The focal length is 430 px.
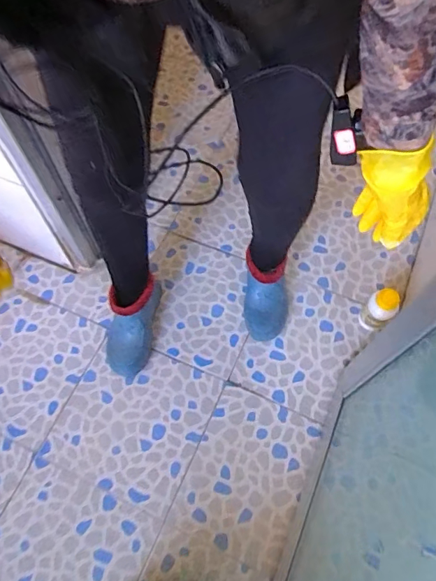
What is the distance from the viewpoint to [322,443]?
87.5cm

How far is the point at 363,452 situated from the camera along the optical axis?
87.7 centimetres

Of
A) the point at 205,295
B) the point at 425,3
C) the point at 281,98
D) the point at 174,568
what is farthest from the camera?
the point at 205,295

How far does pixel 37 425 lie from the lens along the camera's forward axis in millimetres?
904

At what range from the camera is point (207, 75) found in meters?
1.29

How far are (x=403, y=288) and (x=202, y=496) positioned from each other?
24.87 inches

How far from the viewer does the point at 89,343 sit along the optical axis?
0.97 m

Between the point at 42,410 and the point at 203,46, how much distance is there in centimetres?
78.8

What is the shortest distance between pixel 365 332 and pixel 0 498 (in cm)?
82.0

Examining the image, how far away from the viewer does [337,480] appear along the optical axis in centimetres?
85.7

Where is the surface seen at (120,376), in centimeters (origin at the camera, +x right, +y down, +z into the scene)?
(-21.1, 18.7, 93.9)

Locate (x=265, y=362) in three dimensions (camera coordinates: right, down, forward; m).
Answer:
(0.104, 0.158, 0.946)

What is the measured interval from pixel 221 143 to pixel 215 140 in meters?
0.02

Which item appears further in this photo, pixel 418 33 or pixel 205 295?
pixel 205 295

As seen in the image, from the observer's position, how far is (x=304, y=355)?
0.95 metres

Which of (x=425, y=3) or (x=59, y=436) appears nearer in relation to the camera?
(x=425, y=3)

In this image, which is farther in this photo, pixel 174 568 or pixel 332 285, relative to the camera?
pixel 332 285

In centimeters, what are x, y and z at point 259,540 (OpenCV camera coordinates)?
(7.7, 46.4, 80.4)

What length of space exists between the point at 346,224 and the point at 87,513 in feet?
2.81

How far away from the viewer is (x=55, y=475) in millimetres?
855

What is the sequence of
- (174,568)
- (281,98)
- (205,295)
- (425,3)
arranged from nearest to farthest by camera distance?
(425,3) → (281,98) → (174,568) → (205,295)

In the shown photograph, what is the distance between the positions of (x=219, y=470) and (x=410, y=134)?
698 mm

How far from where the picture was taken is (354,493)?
848mm
